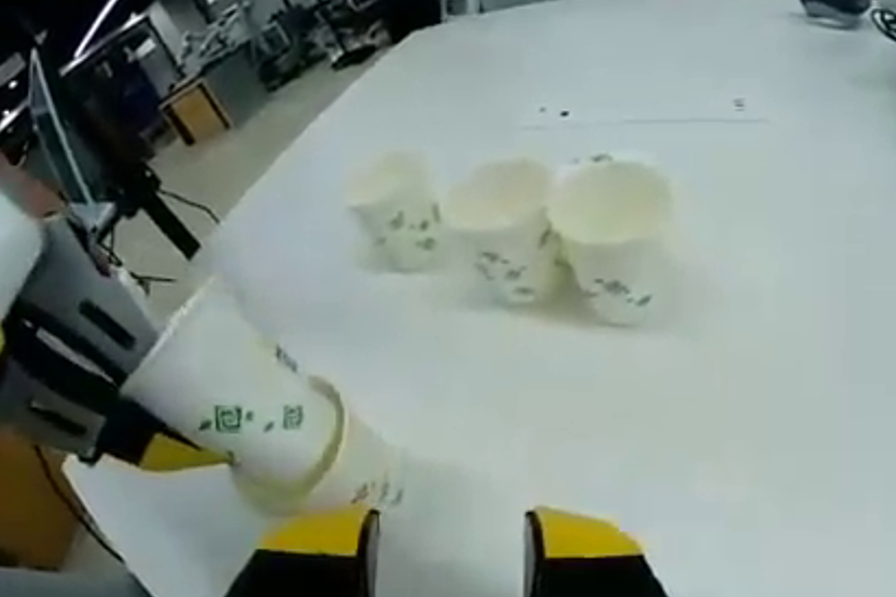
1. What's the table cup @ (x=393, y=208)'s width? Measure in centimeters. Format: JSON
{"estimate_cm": 6.1}
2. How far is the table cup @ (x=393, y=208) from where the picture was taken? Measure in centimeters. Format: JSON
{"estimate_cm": 33.8}
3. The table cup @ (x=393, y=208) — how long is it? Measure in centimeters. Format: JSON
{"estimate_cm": 9.9}
